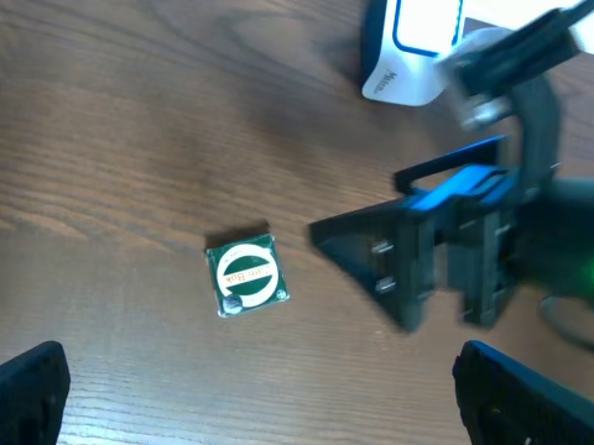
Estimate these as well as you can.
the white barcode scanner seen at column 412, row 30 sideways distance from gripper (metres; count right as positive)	0.154
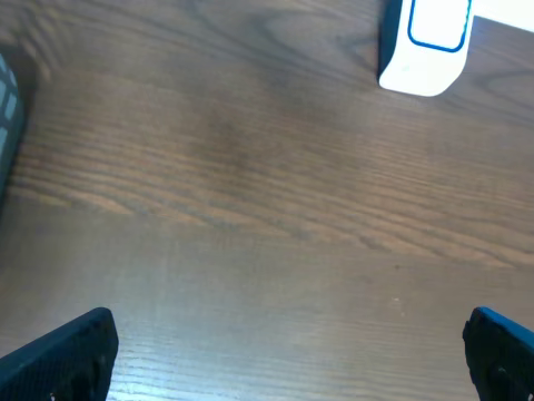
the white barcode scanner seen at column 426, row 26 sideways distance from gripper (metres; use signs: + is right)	0.154
